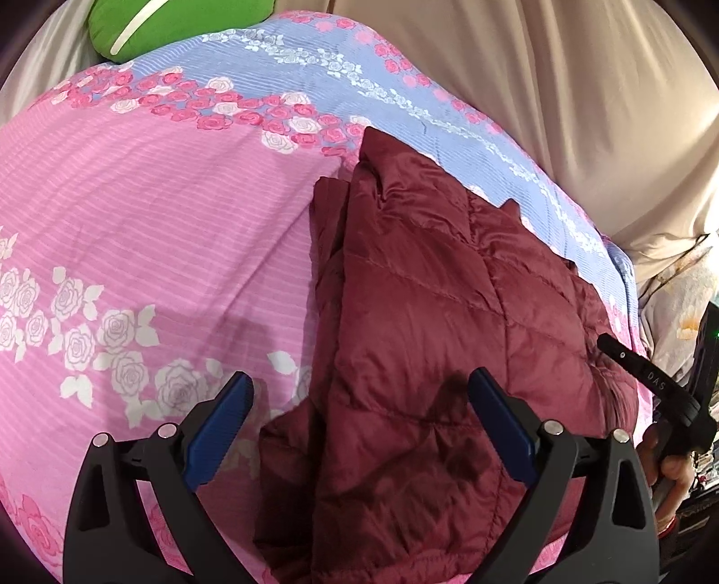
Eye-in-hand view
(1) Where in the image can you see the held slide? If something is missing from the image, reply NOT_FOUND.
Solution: NOT_FOUND
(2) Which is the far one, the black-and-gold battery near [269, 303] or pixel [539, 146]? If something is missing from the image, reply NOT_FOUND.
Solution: NOT_FOUND
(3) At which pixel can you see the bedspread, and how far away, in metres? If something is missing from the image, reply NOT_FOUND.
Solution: [157, 234], 0.125 meters
